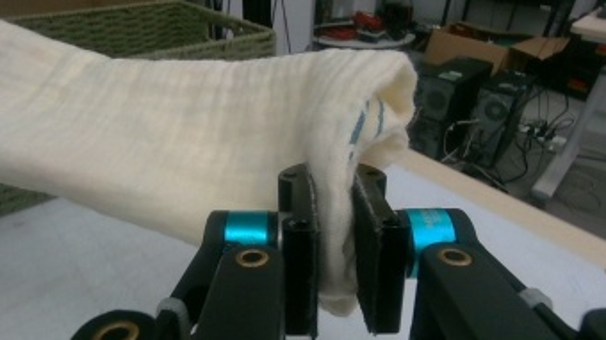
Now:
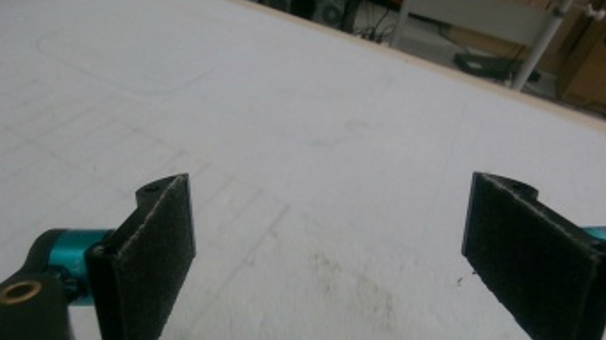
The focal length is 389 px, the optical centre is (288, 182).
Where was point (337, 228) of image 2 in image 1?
out of view
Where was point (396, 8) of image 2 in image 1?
[579, 98]
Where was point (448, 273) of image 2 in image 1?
out of view
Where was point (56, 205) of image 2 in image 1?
out of view
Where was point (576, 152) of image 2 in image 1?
out of view
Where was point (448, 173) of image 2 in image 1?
out of view
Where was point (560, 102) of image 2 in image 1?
out of view
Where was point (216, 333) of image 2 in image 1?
out of view
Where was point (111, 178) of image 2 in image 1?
out of view
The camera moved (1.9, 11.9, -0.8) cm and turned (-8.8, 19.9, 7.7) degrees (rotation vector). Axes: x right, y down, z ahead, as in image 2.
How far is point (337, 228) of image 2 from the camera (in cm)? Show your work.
Same point in image 1: out of view, so can't triangulate
Depth by eye ≈ 21.9 cm
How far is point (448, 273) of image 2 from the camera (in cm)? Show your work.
Same point in image 1: out of view, so can't triangulate
Depth by eye ≈ 20.7 cm
